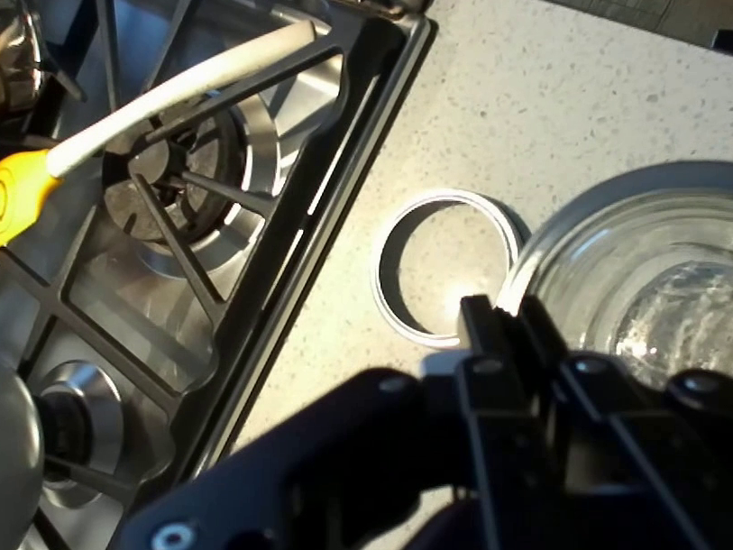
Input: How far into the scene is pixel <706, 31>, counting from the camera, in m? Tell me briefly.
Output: 1.114m, roughly.
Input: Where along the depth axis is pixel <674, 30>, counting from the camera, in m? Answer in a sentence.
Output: I'd say 1.142m.
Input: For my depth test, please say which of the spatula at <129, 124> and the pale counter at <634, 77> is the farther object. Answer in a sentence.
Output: The more distant is the spatula.
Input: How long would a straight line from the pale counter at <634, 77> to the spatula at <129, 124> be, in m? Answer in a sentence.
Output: I'd say 0.309m.
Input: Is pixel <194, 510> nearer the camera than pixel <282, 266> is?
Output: yes
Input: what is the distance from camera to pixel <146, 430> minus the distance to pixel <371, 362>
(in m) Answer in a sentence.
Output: Pixel <146, 430> is 0.105m farther back.
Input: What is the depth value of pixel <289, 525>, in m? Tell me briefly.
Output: 0.092m, roughly.
